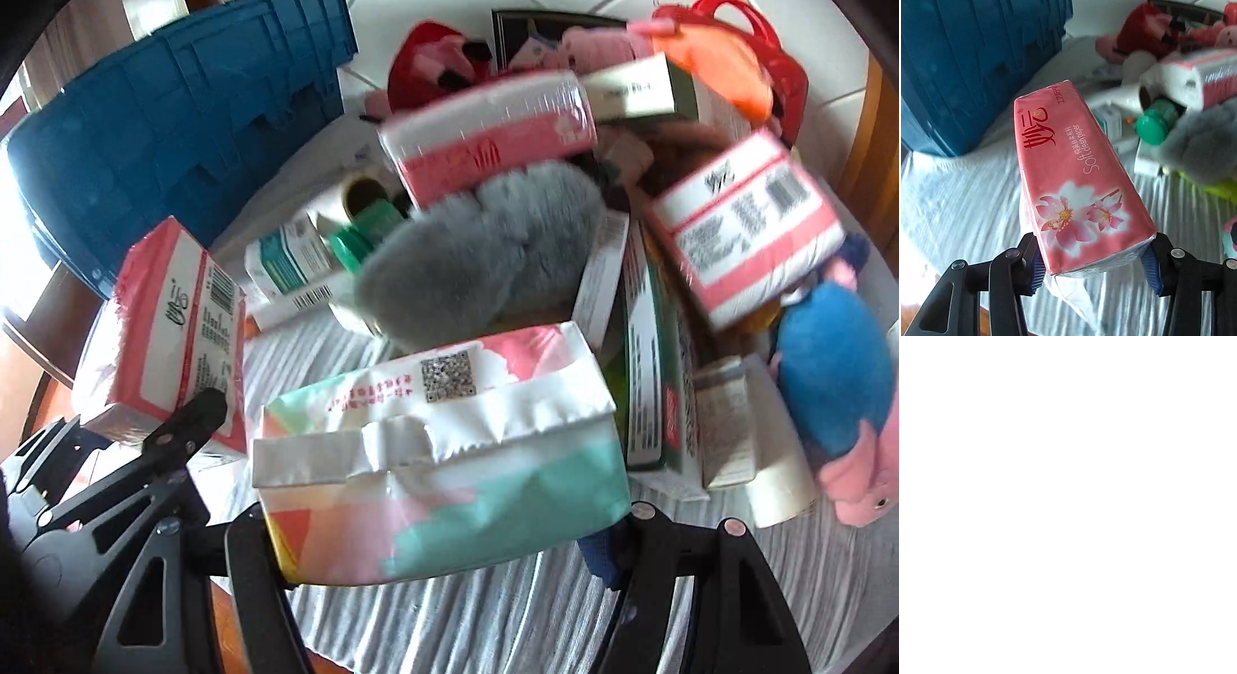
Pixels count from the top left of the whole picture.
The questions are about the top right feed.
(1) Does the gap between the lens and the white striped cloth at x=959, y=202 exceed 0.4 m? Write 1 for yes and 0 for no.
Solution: 0
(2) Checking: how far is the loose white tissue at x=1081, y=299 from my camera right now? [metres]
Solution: ~0.155 m
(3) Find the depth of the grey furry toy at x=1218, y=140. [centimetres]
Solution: ~14.5 cm
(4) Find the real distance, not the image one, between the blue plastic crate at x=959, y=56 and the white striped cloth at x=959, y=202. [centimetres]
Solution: ~21.0 cm
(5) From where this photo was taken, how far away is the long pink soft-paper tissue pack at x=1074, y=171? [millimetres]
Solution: ~85 mm
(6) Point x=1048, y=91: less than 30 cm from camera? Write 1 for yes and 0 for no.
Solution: 1
